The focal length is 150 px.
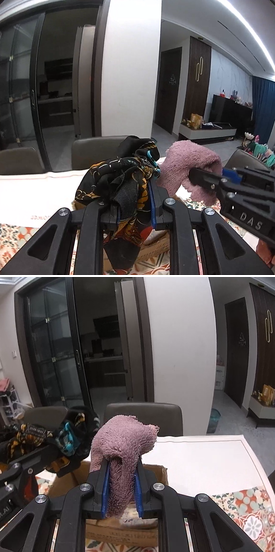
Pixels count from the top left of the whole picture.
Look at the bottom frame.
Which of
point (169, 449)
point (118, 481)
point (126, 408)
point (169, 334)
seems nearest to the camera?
point (118, 481)

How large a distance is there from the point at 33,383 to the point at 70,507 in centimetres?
205.3

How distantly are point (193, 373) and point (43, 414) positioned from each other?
4.043ft

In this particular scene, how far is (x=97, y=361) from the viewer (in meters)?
3.23

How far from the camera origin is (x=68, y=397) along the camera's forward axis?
66.12 inches

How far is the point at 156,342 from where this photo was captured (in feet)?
3.82

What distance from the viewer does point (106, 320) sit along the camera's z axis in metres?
2.88

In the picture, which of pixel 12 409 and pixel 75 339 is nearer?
pixel 75 339

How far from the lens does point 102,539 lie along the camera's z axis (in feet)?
0.75

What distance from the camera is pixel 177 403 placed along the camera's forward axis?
1412 mm

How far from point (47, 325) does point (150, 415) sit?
1589 millimetres

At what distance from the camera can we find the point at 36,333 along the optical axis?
1.28 meters

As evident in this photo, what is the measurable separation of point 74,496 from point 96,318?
3723mm

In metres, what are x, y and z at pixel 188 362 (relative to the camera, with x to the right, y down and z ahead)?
(0.463, -0.458, 1.206)

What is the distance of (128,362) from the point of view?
5.017ft

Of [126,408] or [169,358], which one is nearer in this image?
[126,408]

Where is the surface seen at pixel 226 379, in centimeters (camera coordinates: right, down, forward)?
(212.9, -82.7, 298.0)
